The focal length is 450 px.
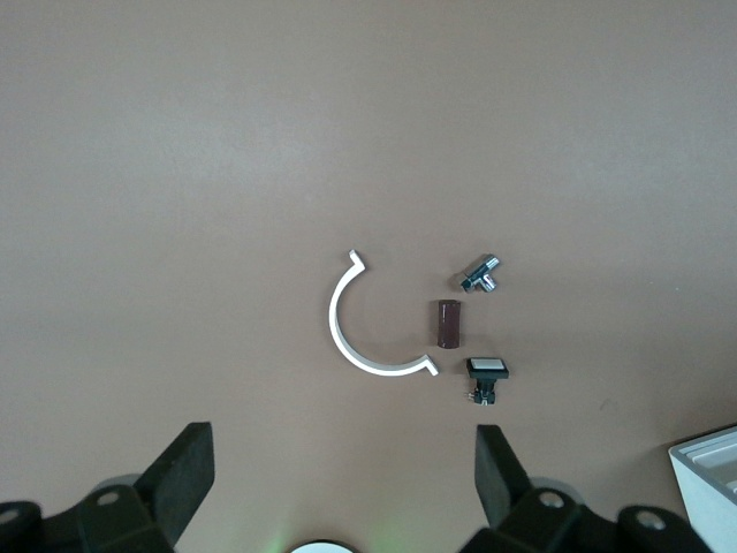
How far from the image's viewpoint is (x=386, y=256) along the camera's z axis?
1.957 feet

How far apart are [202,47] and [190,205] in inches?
7.76

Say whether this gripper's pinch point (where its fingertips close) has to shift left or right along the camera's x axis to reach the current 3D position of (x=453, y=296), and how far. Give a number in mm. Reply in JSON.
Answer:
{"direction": "right", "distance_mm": 120}

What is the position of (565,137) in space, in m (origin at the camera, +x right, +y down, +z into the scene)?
(0.246, -0.182, 0.563)

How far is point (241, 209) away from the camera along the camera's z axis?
1.934 ft

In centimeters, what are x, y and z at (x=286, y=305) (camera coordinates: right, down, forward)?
(-11.8, 3.3, 61.2)

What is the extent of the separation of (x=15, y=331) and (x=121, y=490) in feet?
2.258

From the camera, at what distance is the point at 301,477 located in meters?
0.660

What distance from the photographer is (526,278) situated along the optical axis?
1.959ft

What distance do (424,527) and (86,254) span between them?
625mm

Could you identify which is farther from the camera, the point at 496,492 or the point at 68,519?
the point at 496,492

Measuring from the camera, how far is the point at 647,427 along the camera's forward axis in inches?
24.90

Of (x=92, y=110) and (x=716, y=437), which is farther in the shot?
(x=716, y=437)

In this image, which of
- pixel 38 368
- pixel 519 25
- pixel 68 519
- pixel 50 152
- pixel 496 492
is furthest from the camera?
pixel 38 368

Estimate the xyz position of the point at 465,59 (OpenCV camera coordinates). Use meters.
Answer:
(0.116, -0.275, 0.549)

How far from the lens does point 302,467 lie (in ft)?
2.155

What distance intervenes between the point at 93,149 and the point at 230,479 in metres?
0.501

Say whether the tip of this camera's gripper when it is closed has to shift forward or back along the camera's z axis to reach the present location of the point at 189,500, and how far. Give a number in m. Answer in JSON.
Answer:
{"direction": "back", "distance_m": 0.030}

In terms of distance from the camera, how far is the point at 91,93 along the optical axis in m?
0.567

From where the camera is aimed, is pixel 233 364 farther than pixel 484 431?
Yes

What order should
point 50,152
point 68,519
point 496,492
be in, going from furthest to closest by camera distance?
point 50,152
point 496,492
point 68,519

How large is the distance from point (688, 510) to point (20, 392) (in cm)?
97.8

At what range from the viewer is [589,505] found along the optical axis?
0.656 meters

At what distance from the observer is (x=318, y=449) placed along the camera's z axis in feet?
2.136

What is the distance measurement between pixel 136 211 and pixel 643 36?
26.75 inches

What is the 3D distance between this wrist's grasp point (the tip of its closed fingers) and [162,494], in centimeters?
6.6

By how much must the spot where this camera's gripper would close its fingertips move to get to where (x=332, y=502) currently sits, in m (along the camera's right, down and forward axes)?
(-0.050, 0.270, 0.502)
